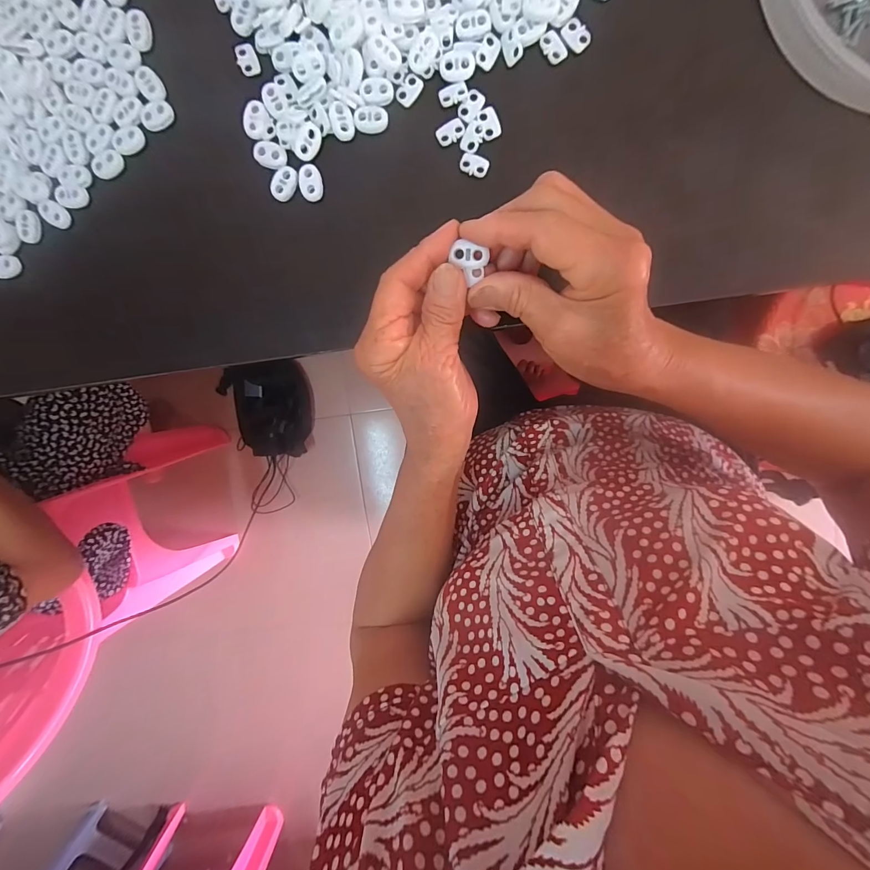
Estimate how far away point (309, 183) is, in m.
0.267
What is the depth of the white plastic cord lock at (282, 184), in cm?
26.9
